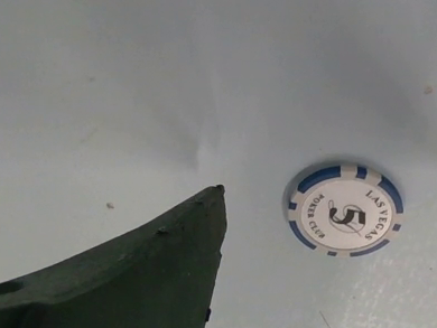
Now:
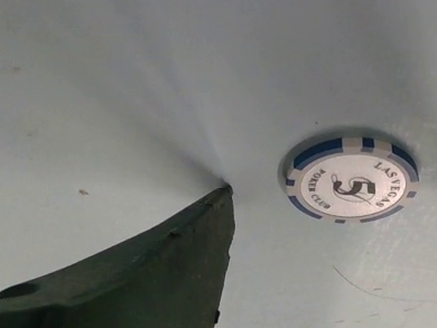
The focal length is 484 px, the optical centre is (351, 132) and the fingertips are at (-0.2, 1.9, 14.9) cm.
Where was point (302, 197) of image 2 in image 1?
[301, 223]
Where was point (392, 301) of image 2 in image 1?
out of view
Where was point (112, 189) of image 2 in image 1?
[136, 205]
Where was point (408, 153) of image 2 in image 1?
[395, 187]
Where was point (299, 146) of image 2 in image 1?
[304, 171]
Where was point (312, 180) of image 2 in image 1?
[311, 205]
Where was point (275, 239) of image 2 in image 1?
[270, 271]
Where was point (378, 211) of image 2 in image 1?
[366, 244]
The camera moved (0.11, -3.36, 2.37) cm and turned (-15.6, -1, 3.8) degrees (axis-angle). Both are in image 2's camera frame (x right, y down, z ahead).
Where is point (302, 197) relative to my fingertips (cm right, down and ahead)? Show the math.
Match in image 1: (301, 223)
Lens distortion: small
Corrected for the turn = (301, 223) rotated by (15.6, 1, -3.8) degrees = (312, 93)
Disparity in y = 93 − 197 = -104 px
Pixels from centre = 93 − 132 = -39 px
Depth = (focal length × move down − pixels from centre × move ahead) ÷ disparity = (484 × (-3.36) − (-39) × 2.37) ÷ (-104) = (-1626.24 − (-92.43)) ÷ (-104) = -1533.81 ÷ (-104) = 14.7 cm
Right of the camera = (x − centre x) × depth ÷ focal length = (302 − 351) × 14.7 ÷ 484 = -1.5 cm
Down from the camera = (y − centre y) × depth ÷ focal length = (197 − 132) × 14.7 ÷ 484 = 2.0 cm
Offset = (right, down, depth) − fingertips = (-1.5, 2.0, 14.7) − (-0.2, 1.9, 14.9) = (-1.3, 0.1, -0.2) cm
Would the fingertips close on that exact spot? yes
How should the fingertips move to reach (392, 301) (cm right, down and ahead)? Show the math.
Match in image 1: out of view, so can't triangulate
Estimated depth ≈ 21.8 cm
Right of the camera = (x − centre x) × depth ÷ focal length = (392 − 351) × 21.8 ÷ 484 = 1.8 cm
Down from the camera = (y − centre y) × depth ÷ focal length = (301 − 132) × 21.8 ÷ 484 = 7.6 cm
Offset = (right, down, depth) − fingertips = (1.8, 7.6, 21.8) − (-0.2, 1.9, 14.9) = (2.0, 5.7, 6.9) cm
Would the fingertips close on that exact spot? no
